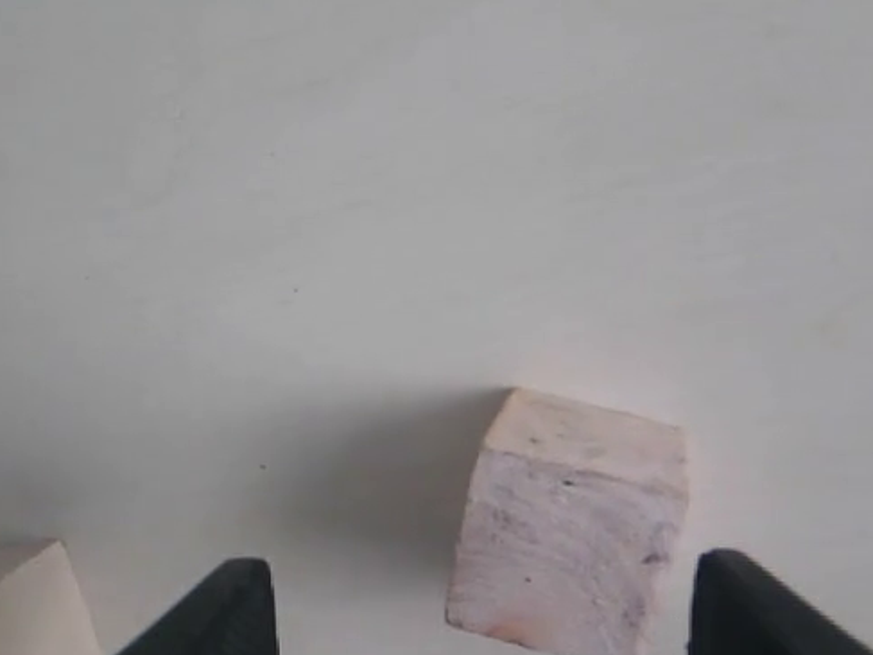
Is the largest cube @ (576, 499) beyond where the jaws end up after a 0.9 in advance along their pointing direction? Yes.
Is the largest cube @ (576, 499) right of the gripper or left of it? Right.
